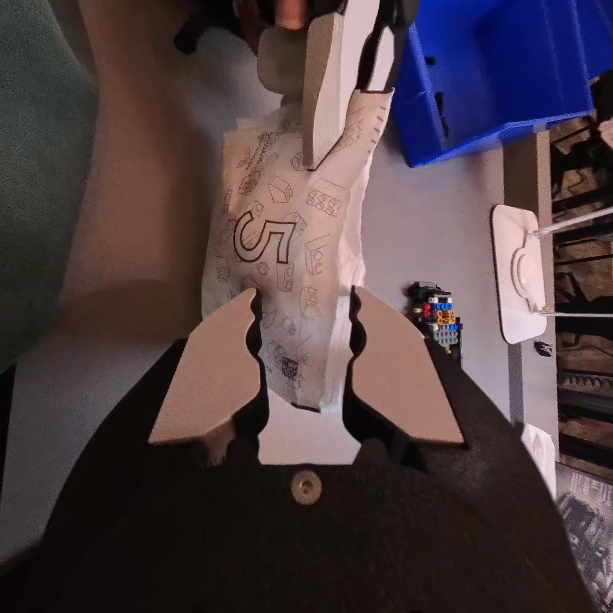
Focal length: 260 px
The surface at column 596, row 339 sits 108.0 in from the camera.
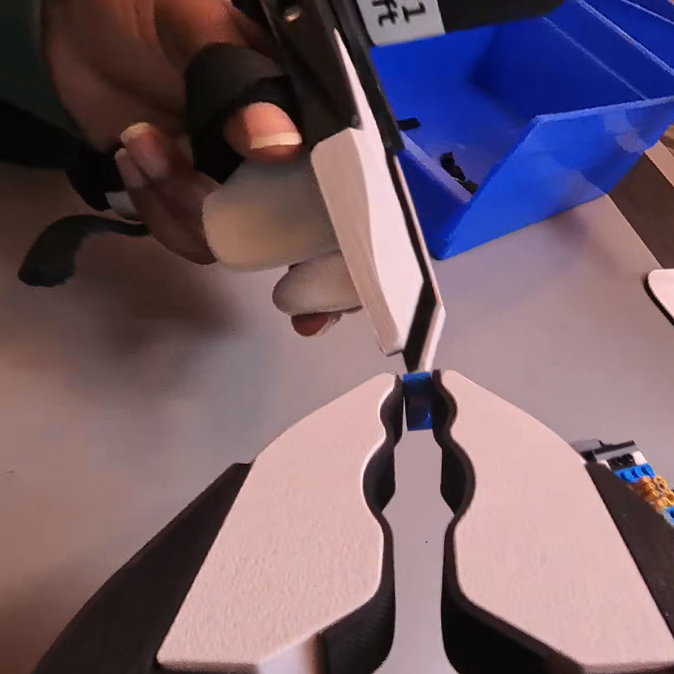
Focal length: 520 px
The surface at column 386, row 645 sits 2.9 in from the camera.
